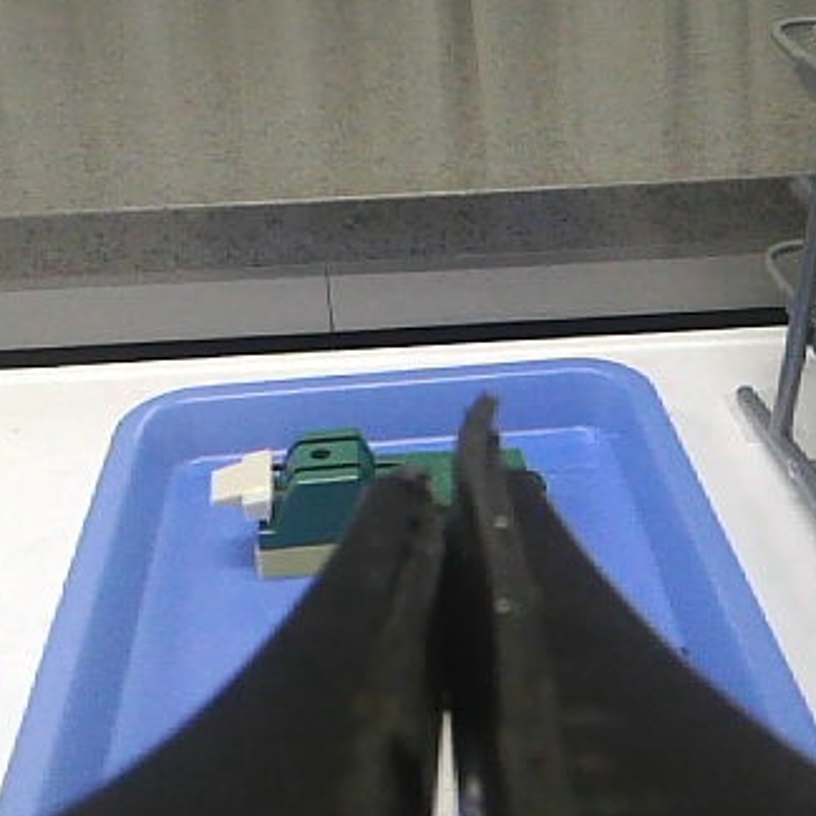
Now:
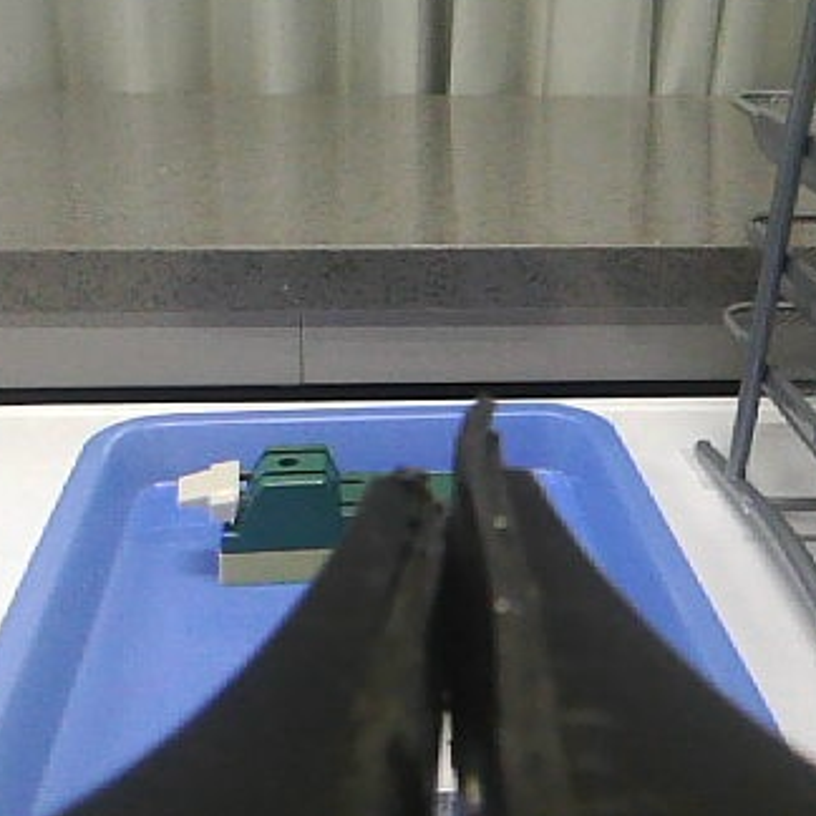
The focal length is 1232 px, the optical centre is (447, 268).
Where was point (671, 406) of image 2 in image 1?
[713, 341]
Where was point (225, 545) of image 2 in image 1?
[262, 541]
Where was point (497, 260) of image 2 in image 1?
[526, 202]
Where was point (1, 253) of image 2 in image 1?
[16, 219]
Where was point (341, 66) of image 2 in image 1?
out of view
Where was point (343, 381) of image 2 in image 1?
[374, 328]
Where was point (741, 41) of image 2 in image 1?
out of view
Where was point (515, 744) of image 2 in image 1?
on the gripper
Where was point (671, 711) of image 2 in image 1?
on the gripper
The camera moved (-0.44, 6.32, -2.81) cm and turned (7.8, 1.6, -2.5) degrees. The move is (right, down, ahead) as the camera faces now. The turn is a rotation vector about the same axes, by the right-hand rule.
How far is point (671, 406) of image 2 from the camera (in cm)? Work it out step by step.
In image 1: (713, 341)
Lens distortion: small
Without the rotation = (713, 341) rotated by (-7.8, -1.6, 2.5) degrees = (674, 522)
Disparity in y = 522 - 406 = 116 px
Pixels from centre = 522 - 268 = 254 px
Depth = (focal length * move down - pixels from centre * move ahead) / disparity = (1232 * 6.32 - 254 * (-2.81)) / 116 = (7786.24 - (-713.74)) / 116 = 8499.98 / 116 = 73.3 cm
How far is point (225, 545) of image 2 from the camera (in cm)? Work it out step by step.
In image 1: (262, 541)
Lens distortion: small
Without the rotation = (262, 541) rotated by (-7.8, -1.6, 2.5) degrees = (202, 716)
Disparity in y = 716 - 545 = 171 px
Pixels from centre = 716 - 268 = 448 px
Depth = (focal length * move down - pixels from centre * move ahead) / disparity = (1232 * 6.32 - 448 * (-2.81)) / 171 = (7786.24 - (-1258.88)) / 171 = 9045.12 / 171 = 52.9 cm
